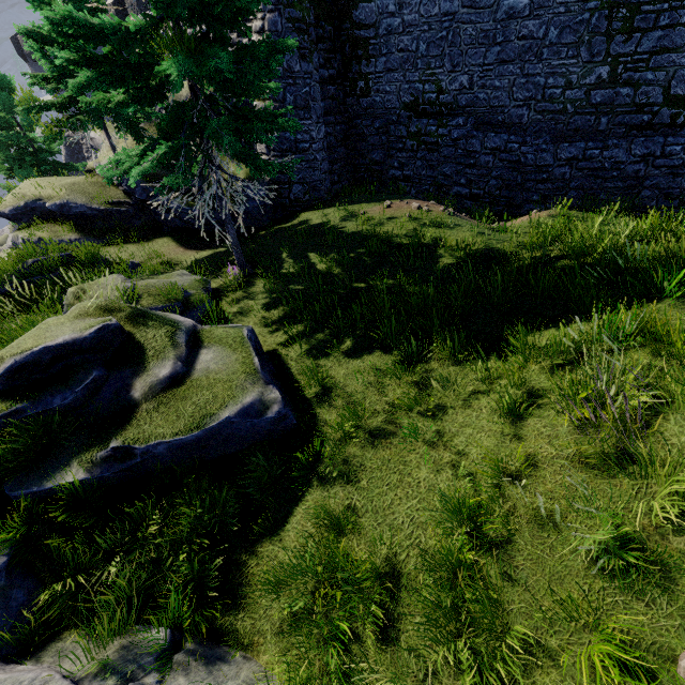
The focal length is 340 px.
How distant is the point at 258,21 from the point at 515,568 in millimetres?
19115

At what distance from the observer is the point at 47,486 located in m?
5.42

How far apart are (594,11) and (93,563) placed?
2017 cm

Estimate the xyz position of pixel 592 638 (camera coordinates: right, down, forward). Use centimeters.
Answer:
(251, 297, 344)

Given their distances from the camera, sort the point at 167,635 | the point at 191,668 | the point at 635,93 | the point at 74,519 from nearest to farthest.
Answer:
the point at 191,668 → the point at 167,635 → the point at 74,519 → the point at 635,93

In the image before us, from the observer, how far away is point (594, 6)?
11516 mm

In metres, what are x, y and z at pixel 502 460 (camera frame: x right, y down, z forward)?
(2.26, 1.67, 4.84)

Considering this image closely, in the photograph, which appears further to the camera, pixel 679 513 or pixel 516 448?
pixel 516 448

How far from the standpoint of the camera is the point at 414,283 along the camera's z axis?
9.66 metres

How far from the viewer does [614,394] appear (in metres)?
4.76

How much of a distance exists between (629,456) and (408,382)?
3.68 meters

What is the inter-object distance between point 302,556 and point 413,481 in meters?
2.06

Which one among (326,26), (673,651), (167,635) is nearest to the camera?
(673,651)

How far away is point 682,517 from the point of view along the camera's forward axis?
3324mm

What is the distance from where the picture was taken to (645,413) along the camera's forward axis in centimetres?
435

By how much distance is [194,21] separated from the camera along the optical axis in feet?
25.3

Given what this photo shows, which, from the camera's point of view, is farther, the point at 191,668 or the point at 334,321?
the point at 334,321

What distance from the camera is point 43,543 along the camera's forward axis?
5.33m

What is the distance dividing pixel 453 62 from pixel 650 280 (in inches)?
532

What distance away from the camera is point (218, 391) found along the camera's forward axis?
6398 millimetres

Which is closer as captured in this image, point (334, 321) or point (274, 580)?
point (274, 580)

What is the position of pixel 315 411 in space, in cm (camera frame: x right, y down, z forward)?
(-58, 146, 727)

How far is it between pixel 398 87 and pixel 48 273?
16588 millimetres
